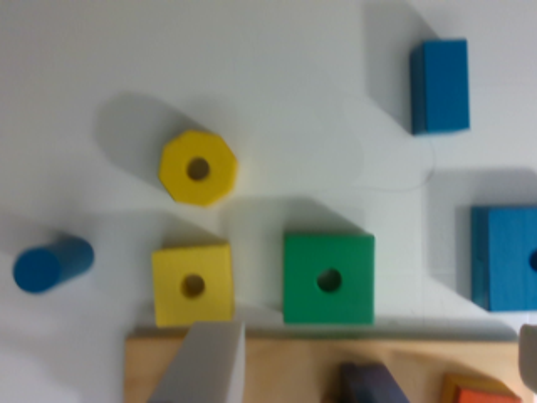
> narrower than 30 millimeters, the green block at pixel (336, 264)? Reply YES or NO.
NO
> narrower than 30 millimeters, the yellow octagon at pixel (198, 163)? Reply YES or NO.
NO
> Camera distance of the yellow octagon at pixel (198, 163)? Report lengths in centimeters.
36.1 centimeters
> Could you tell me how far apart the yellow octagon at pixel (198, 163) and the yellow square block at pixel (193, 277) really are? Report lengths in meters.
0.080 meters
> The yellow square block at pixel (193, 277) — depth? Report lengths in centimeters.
36.1 centimeters
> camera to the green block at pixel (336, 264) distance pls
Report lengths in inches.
13.3 inches
